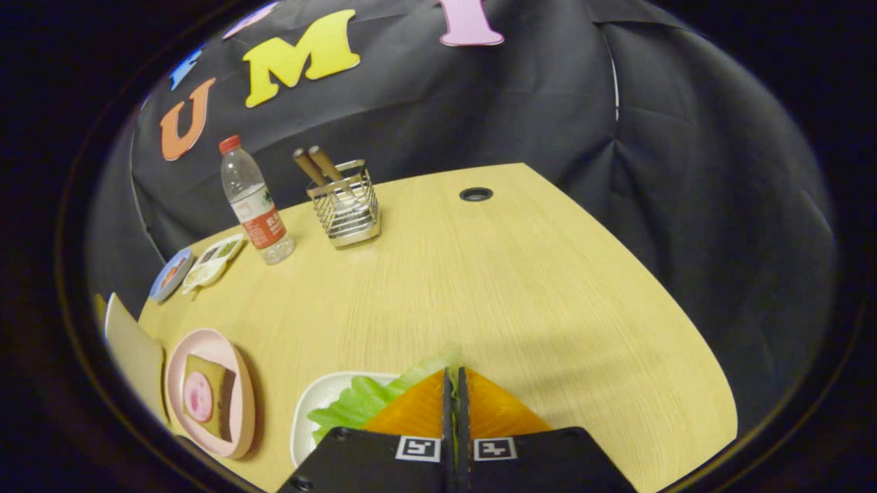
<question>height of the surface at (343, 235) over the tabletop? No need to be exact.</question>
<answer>2 cm</answer>
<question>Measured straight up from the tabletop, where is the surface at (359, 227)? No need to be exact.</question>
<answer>3 cm</answer>
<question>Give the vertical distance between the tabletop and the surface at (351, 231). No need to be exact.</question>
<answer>2 cm</answer>
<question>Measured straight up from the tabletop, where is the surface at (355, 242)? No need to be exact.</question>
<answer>0 cm</answer>
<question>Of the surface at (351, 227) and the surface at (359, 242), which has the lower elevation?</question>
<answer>the surface at (359, 242)</answer>
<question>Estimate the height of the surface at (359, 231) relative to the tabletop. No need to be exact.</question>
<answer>2 cm</answer>
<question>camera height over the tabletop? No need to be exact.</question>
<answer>19 cm</answer>
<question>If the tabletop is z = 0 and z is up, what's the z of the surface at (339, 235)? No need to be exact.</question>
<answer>2 cm</answer>
